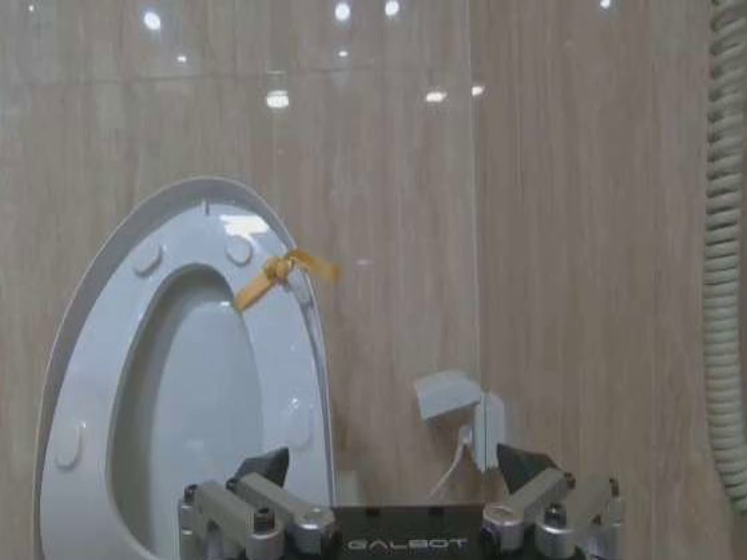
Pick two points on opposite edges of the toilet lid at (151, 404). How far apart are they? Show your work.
True size ≈ 39.1 cm
Edges: (42, 411), (327, 395)
Size in pixels = √((327 − 42)² + (411 − 395)²) = 285 px
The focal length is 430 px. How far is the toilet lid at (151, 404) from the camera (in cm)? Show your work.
Depth = focal length × true size / size in pixels = 430 × 39.1 / 285 = 59.0 cm
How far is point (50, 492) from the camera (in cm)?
54.3
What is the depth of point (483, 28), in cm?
83.5
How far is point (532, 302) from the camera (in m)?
0.643
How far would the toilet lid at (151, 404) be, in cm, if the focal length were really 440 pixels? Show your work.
Depth = focal length × true size / size in pixels = 440 × 39.1 / 285 = 60.4 cm
